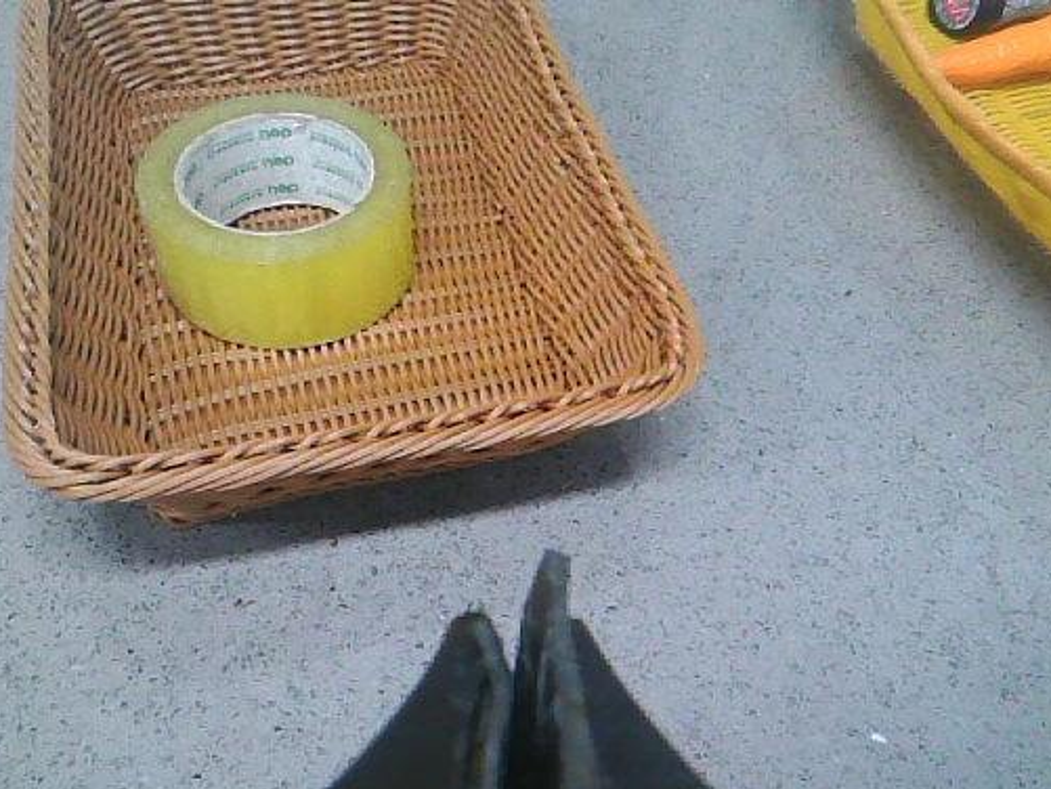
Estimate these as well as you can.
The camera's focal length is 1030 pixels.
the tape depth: 45.7 centimetres.
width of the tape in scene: 10.4 centimetres.
